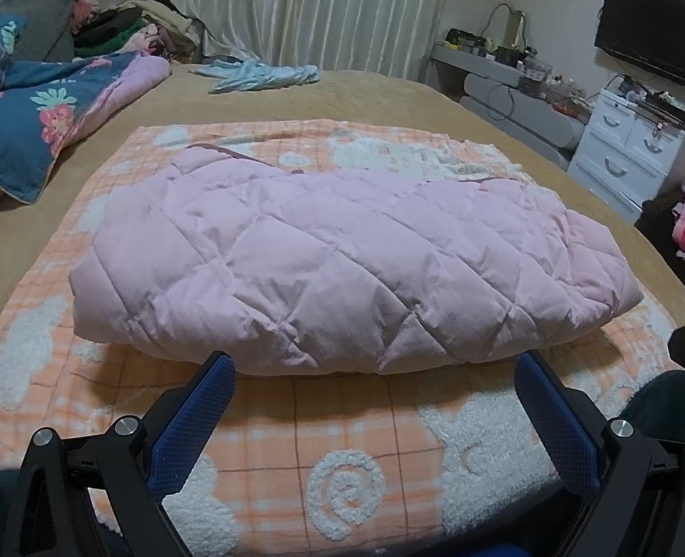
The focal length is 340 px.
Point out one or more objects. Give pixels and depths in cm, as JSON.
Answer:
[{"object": "orange checked blanket", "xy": [351, 453], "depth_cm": 25.4}, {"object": "folded pink quilted coat", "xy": [340, 257], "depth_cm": 25.7}]

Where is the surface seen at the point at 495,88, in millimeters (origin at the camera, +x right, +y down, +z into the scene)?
(1009, -1274, 1886)

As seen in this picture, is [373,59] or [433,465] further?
[373,59]

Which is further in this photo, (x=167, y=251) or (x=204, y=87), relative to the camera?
(x=204, y=87)

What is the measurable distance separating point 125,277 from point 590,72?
248.5cm

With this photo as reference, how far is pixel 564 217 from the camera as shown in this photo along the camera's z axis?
1.275ft

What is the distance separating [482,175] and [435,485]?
64.8 centimetres

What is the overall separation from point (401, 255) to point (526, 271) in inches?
5.28

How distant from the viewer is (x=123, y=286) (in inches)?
7.93

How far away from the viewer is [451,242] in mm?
294

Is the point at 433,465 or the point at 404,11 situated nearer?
the point at 433,465

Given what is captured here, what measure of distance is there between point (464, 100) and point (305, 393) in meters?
2.604

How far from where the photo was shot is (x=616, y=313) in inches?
11.58

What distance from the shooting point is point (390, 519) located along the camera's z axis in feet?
0.753

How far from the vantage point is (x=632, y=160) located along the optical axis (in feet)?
3.558

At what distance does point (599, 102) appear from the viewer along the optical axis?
47.39 inches

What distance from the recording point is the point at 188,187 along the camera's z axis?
311 mm

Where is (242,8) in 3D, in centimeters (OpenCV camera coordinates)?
(-85.2, -210.0, 200.4)
